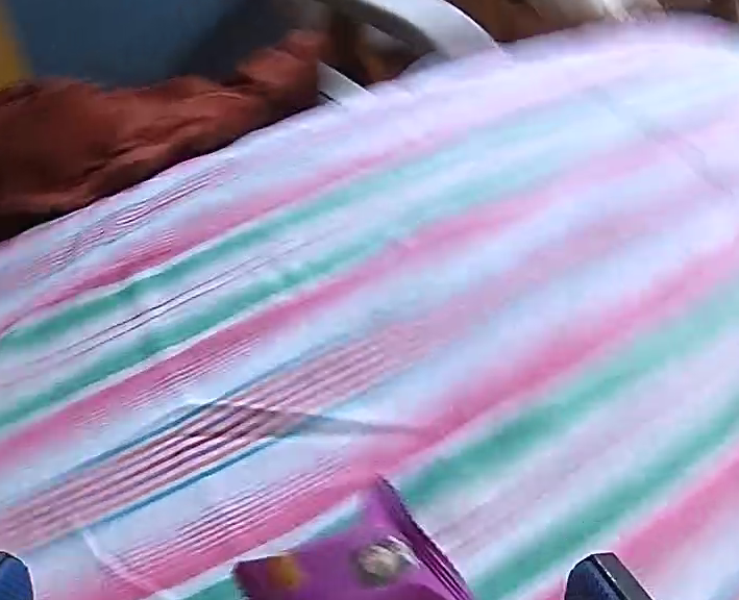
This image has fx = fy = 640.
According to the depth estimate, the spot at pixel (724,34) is 49.4 cm from the camera.
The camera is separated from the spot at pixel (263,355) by 28.2 cm.
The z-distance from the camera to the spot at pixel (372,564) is 17.6 cm.
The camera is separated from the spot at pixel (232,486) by 23.5 cm.
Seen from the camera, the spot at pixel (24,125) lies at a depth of 46.9 cm.
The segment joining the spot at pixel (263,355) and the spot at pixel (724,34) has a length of 51.5 cm.
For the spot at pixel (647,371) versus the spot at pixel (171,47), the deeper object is the spot at pixel (171,47).
